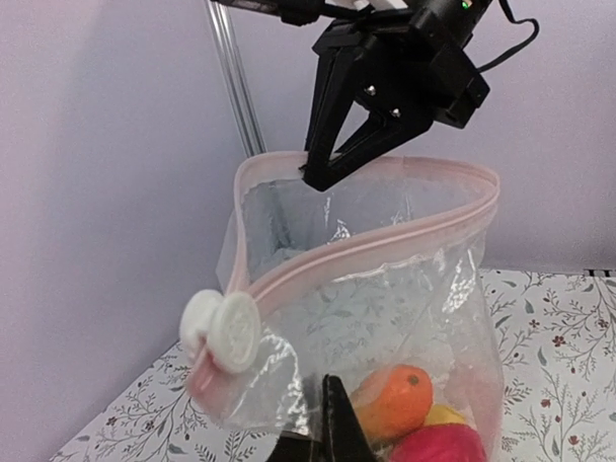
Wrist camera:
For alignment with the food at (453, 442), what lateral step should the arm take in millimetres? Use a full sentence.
To be in line with the food at (453, 442), the fingertips should slide 88 mm right.
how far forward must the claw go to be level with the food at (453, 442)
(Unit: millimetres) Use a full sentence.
The approach-axis offset between the TCP and the food at (453, 442) is 40 mm.
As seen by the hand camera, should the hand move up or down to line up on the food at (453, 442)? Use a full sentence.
To face the food at (453, 442) head-on, the arm should shift in its camera frame down.
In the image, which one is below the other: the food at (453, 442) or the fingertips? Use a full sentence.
The food at (453, 442) appears below the fingertips in the image.
